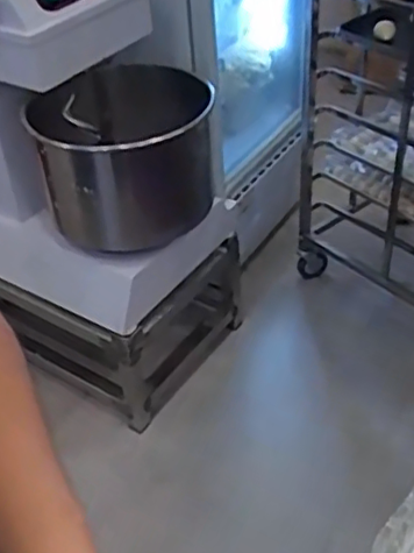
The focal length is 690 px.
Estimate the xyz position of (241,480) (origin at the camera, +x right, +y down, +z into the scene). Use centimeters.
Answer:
(8.6, 51.3, 175.1)

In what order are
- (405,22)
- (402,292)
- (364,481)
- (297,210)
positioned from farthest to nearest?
(297,210) → (402,292) → (364,481) → (405,22)

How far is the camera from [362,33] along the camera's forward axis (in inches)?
63.43

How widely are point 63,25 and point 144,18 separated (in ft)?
0.644

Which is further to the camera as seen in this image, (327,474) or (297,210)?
(297,210)

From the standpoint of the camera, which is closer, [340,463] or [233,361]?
[340,463]

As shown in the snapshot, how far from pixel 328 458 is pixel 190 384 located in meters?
0.411

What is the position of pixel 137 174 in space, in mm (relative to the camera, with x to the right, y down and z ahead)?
(-147, -217, 1444)

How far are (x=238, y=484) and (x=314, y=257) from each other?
69.0 cm

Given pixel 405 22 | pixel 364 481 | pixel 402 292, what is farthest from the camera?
pixel 402 292

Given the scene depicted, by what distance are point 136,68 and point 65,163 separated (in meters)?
0.303

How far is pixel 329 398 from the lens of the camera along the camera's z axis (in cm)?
180.7

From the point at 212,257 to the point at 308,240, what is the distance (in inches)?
15.63

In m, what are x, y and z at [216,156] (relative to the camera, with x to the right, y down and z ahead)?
(0.025, -0.302, 1.719)

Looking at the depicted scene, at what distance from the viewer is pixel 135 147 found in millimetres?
1408

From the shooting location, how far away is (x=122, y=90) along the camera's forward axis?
148.0 centimetres

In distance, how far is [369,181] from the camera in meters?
1.770

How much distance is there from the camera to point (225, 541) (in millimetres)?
1691

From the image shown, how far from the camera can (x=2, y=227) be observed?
5.402ft

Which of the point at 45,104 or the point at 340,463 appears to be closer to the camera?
the point at 45,104

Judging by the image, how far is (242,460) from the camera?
1.770 metres

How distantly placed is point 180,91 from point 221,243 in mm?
423

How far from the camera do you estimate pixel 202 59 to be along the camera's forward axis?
1.565m
